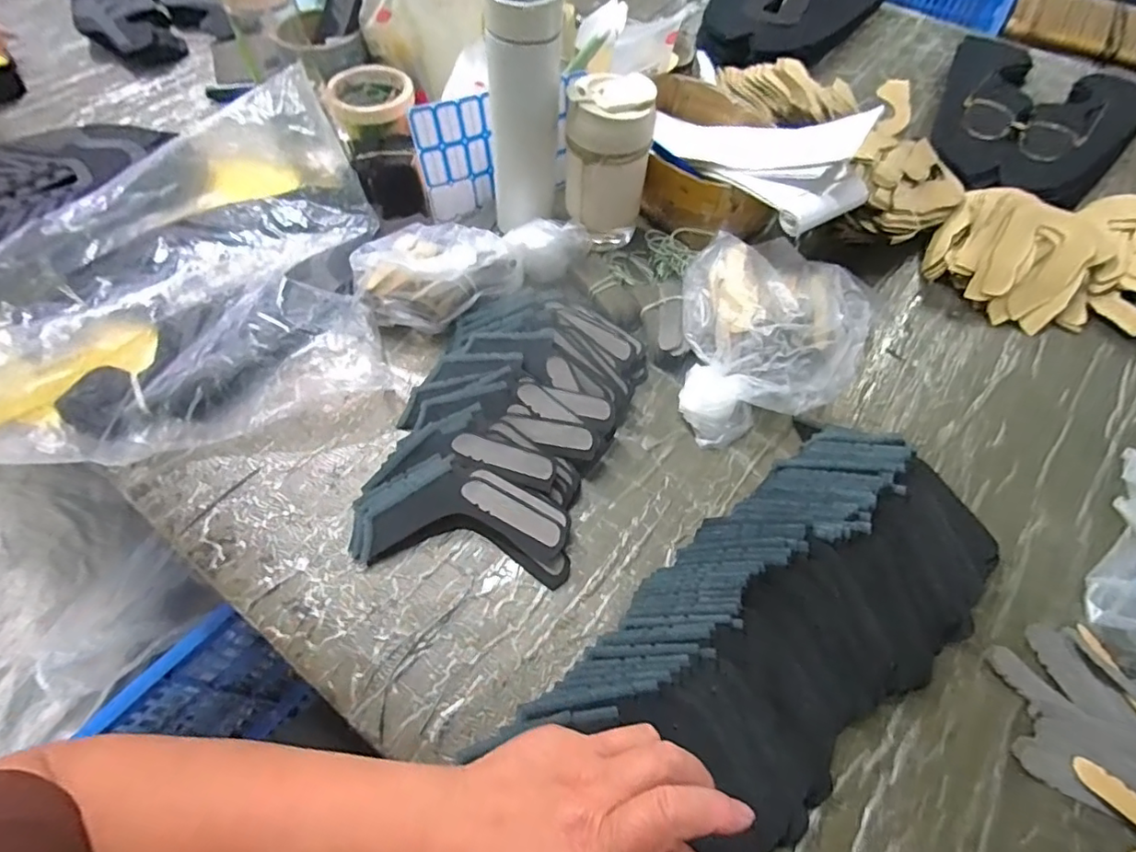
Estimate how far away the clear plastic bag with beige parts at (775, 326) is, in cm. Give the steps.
Opposite edges: (726, 233), (726, 444)
Physical size ≈ 19.5 cm
Apparent size = 444 - 233 = 211 px
Focal length ≈ 560 px
Distance = focal length · physical size / apparent size = 560 · 19.5 / 211 = 51.8 cm
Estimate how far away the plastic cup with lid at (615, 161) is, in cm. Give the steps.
Opposite edges: (612, 73), (602, 248)
Physical size ≈ 17.7 cm
Apparent size = √((612 - 602)² + (248 - 73)²) = 175 px
Distance = focal length · physical size / apparent size = 560 · 17.7 / 175 = 56.6 cm
